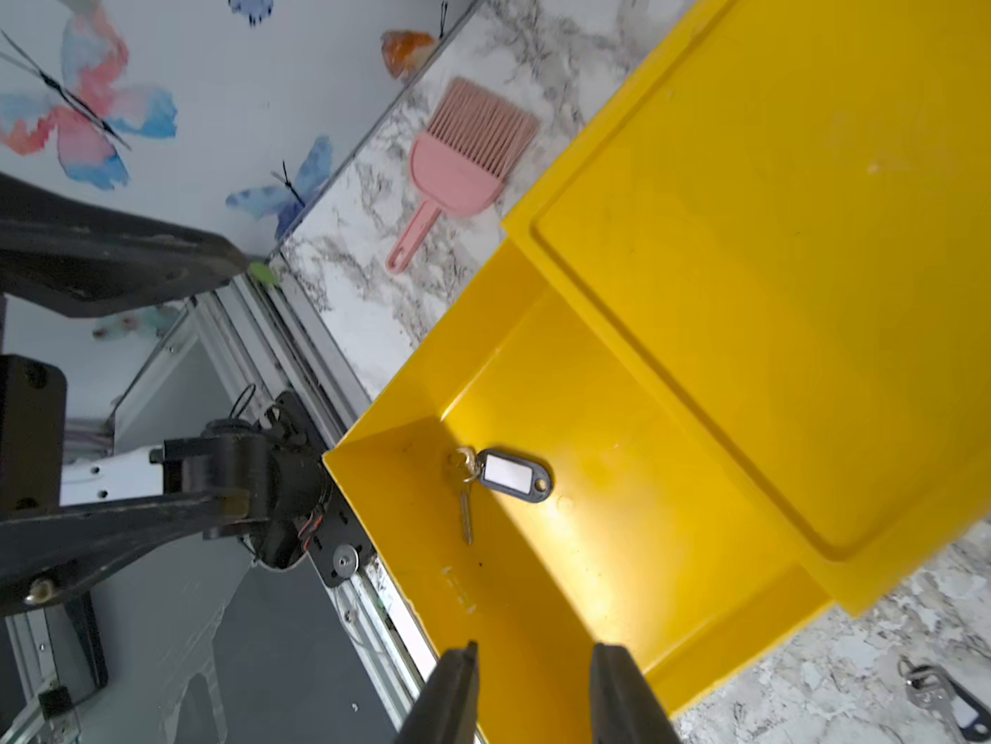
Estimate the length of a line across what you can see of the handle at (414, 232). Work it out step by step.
True size: about 8.0 cm
Opposite edges: (390, 272), (433, 203)
Size in the image = sqrt((433 - 390)^2 + (272 - 203)^2) = 81 px
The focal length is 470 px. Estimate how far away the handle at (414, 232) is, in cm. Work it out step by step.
Distance from the camera = focal length * true size / size in the image = 470 * 8.0 / 81 = 46.4 cm
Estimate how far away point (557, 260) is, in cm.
19.3
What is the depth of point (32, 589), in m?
0.125
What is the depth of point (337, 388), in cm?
51.7
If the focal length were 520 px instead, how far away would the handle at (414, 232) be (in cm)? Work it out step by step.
Distance from the camera = focal length * true size / size in the image = 520 * 8.0 / 81 = 51.4 cm
